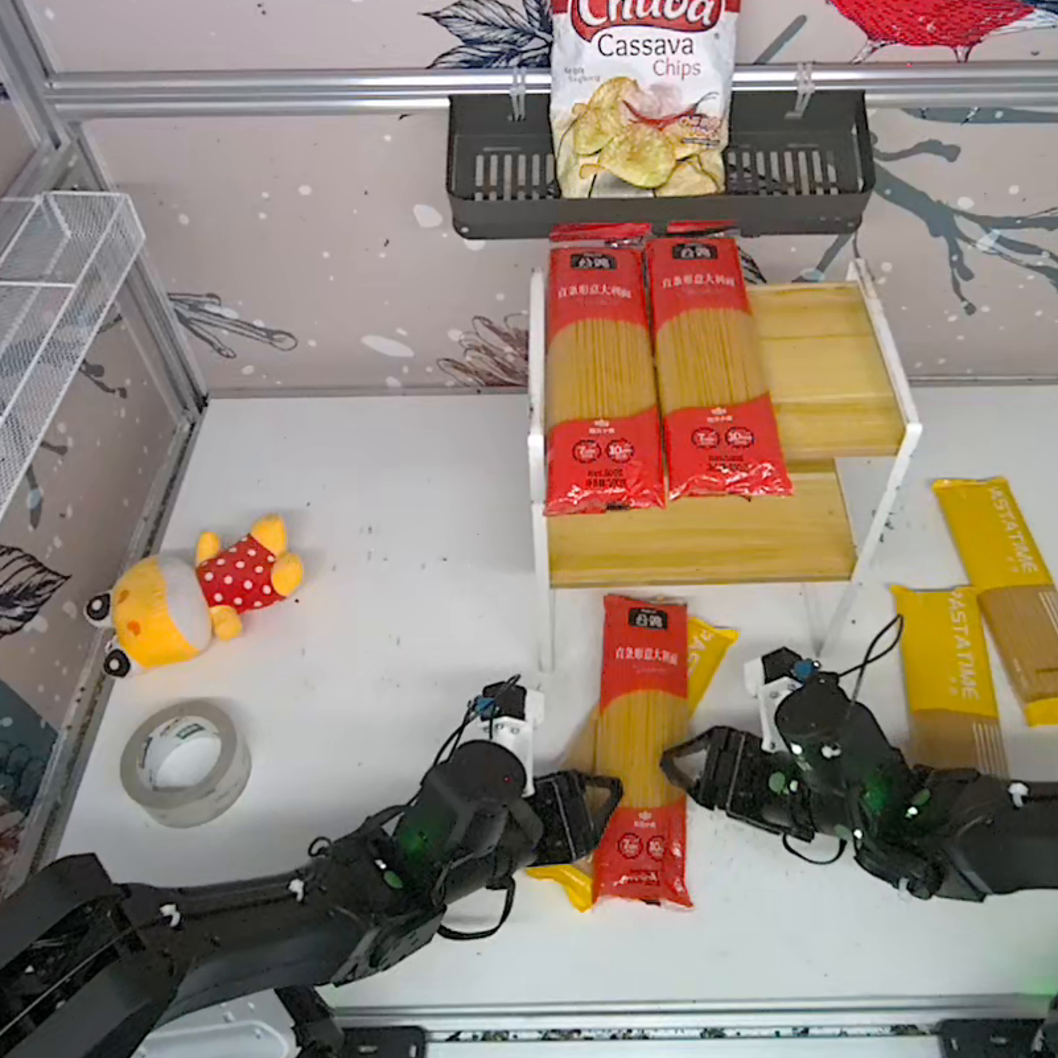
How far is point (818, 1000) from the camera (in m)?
0.800
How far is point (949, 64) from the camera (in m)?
0.965
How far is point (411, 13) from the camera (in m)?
0.920
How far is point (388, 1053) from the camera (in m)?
0.754
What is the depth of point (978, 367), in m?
1.254
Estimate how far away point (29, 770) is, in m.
0.939
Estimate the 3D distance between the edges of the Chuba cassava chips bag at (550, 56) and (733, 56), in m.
0.167
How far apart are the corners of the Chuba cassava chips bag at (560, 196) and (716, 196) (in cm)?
14.7
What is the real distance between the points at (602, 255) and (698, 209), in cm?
13.4
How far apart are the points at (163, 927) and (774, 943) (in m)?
0.521
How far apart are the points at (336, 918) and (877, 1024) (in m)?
0.465
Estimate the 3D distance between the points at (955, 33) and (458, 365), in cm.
68.3
